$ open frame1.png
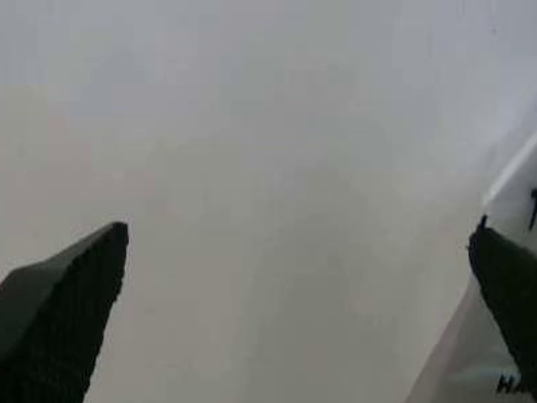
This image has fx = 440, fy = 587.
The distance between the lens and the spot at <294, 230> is 18.9 in.
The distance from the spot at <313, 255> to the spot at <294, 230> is 1.2 in.
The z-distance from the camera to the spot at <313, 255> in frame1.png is 18.9 in.
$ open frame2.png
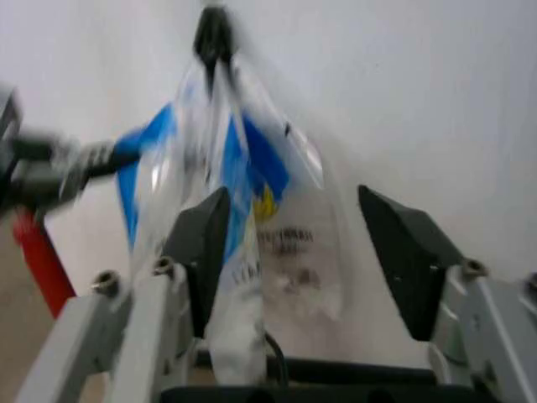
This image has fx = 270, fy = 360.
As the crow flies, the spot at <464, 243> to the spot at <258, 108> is 14.3 in.
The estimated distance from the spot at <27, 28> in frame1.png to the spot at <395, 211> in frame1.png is 16.9 in.
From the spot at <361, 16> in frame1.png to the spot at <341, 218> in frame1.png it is 6.0 in.
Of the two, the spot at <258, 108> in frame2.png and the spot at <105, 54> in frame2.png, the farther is the spot at <105, 54> in frame2.png.
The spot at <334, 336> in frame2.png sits 22.5 in from the camera.
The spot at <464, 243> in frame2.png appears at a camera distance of 16.8 in.
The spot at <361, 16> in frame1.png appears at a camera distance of 17.4 in.
